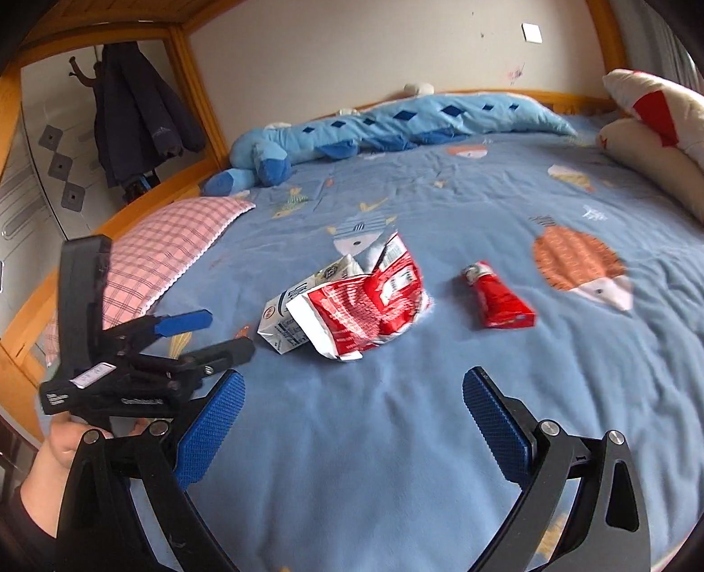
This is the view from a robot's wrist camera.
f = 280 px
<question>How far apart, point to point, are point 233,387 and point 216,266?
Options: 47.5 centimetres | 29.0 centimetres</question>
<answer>47.5 centimetres</answer>
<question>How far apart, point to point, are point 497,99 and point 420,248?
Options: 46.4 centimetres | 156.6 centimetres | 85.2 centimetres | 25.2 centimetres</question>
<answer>85.2 centimetres</answer>
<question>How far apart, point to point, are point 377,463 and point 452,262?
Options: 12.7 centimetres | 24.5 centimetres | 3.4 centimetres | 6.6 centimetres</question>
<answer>24.5 centimetres</answer>
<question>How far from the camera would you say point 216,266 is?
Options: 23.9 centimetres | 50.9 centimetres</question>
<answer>50.9 centimetres</answer>
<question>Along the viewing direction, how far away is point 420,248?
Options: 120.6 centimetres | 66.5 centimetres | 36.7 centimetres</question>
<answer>36.7 centimetres</answer>
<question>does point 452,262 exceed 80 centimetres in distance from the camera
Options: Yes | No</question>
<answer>No</answer>
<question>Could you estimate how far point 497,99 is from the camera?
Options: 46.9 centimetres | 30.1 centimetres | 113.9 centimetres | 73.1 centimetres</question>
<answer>73.1 centimetres</answer>
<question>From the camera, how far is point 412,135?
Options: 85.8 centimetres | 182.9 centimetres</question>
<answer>85.8 centimetres</answer>
